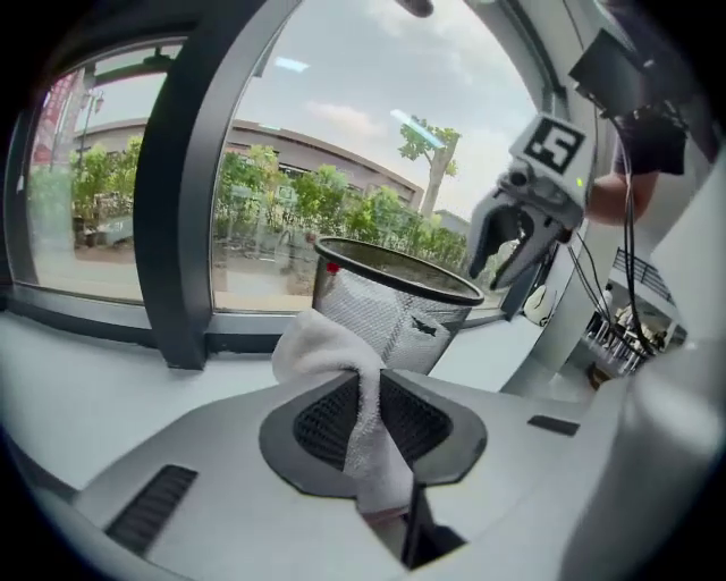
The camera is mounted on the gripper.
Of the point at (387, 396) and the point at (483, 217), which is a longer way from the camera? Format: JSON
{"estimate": "point at (483, 217)"}
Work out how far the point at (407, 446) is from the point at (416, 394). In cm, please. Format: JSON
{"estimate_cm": 3.6}
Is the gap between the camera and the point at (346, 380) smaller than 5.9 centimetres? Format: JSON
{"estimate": false}
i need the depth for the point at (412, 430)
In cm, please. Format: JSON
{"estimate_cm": 7.0}
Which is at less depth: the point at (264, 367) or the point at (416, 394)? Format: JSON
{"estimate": "point at (416, 394)"}
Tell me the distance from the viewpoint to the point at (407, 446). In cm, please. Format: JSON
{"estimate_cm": 7.1}
